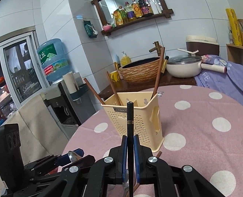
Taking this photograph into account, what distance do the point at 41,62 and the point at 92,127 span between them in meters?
0.83

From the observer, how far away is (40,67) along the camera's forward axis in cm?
98.4

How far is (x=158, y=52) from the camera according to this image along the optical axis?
97.5 centimetres

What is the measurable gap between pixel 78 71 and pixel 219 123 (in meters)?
1.13

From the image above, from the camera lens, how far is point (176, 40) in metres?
0.91

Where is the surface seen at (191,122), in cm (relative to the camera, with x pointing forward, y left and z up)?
(32.0, -23.5, -7.8)

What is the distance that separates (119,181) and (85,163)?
103mm

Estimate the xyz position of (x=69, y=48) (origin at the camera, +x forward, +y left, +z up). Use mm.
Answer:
(946, 512, 496)

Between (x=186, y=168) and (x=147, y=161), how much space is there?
30 millimetres

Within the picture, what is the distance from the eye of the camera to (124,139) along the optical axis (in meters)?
0.11

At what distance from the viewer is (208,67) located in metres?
0.52

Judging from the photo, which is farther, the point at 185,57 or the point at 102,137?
the point at 185,57

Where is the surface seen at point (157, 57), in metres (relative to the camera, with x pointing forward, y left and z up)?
(0.944, -0.319, 0.381)

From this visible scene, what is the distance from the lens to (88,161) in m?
0.15

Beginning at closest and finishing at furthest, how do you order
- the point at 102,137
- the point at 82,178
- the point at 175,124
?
the point at 82,178, the point at 175,124, the point at 102,137

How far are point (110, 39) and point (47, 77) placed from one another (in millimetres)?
786

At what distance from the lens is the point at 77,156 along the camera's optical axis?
0.559 feet

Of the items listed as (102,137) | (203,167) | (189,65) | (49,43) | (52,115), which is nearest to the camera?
(203,167)

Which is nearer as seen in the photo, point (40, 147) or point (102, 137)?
point (102, 137)

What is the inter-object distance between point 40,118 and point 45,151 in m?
0.35

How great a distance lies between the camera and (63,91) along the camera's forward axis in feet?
2.82

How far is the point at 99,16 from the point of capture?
1.04 metres

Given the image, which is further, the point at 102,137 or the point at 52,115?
the point at 52,115
